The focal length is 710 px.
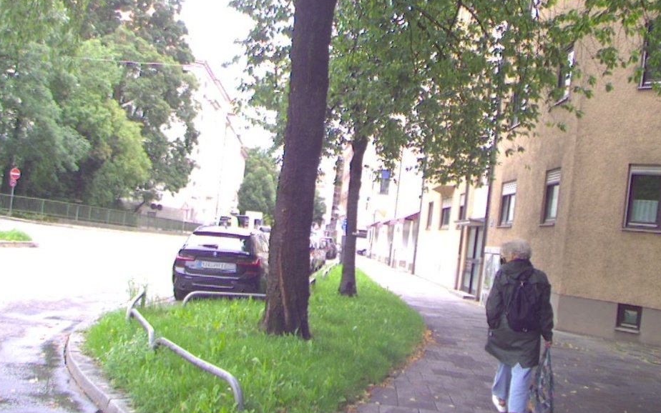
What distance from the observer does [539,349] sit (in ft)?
19.7

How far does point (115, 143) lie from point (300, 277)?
4640 cm

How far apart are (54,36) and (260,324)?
6.00 m

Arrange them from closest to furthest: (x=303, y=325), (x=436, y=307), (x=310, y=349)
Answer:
(x=310, y=349)
(x=303, y=325)
(x=436, y=307)

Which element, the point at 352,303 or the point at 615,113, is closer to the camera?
the point at 352,303

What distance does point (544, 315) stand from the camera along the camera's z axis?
6.12 metres

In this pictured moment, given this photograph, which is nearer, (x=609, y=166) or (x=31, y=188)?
(x=609, y=166)

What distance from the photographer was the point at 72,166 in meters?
43.1

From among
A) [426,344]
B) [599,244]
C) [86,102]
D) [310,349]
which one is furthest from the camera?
[86,102]

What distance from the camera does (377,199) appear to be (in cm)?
5660

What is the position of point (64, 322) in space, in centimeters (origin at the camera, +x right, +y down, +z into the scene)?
(-351, 148, 917)

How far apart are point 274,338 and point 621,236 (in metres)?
9.35

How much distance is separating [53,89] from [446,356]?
1813 inches

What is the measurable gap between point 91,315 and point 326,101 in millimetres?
4826

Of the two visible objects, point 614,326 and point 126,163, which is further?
point 126,163

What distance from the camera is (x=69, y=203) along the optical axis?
52.7 meters

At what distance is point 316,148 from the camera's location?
8098mm

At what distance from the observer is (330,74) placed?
8147 millimetres

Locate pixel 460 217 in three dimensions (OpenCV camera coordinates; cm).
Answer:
(494, 44, 2705)

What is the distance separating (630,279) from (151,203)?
193 ft

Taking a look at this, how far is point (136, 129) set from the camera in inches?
2021

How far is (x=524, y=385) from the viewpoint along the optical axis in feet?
19.6

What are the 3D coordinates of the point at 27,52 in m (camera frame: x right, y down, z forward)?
(-4.85, -2.36, 11.31)
